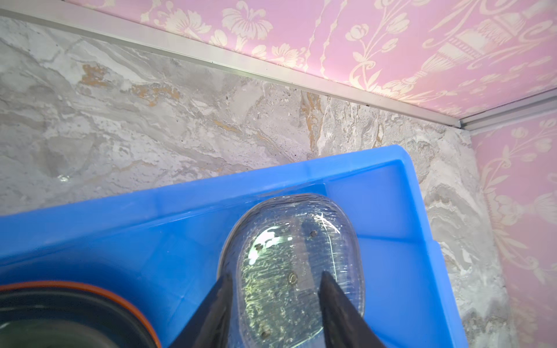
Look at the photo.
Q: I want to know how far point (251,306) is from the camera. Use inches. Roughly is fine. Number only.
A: 6
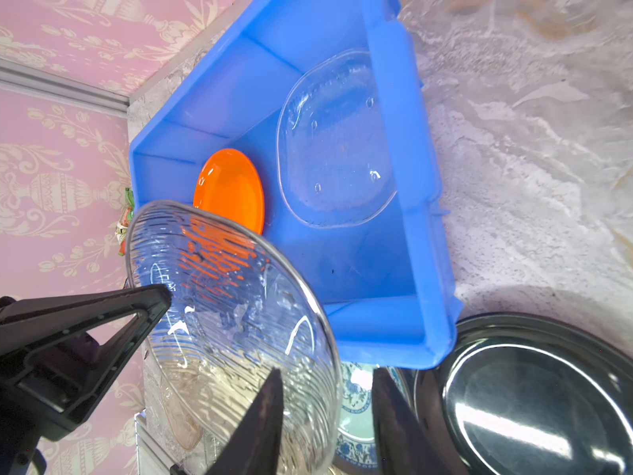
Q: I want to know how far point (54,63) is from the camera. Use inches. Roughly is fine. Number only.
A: 21
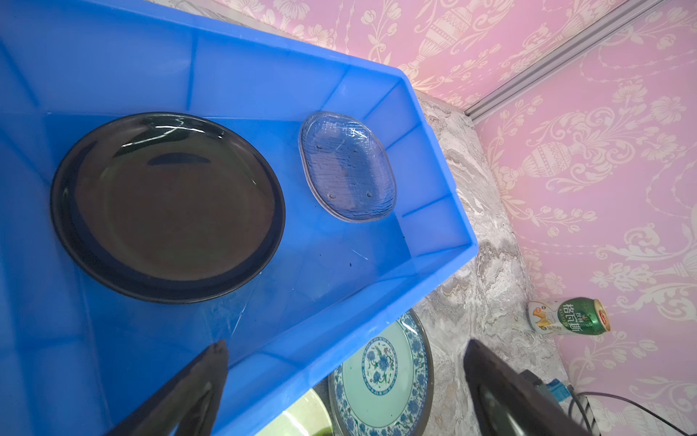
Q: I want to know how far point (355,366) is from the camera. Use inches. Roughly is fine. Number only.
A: 10
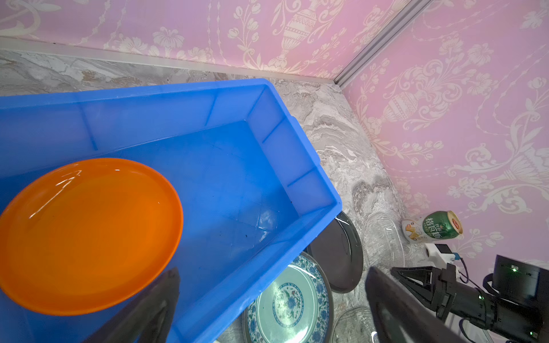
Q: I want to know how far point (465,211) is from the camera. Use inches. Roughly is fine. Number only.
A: 22
